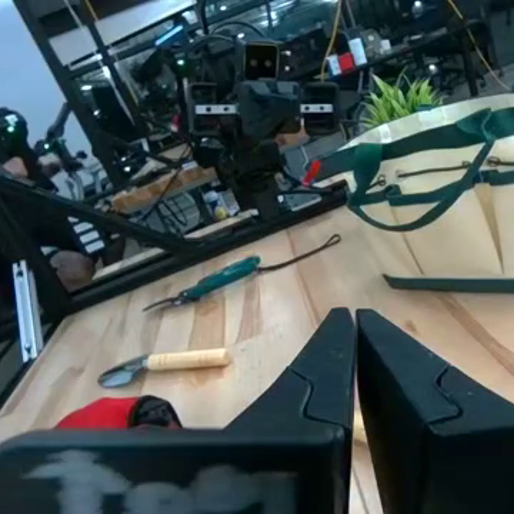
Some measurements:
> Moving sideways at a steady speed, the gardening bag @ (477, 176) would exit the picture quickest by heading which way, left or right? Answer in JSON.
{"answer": "right"}
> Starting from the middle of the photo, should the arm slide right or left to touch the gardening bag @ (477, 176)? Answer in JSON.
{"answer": "right"}
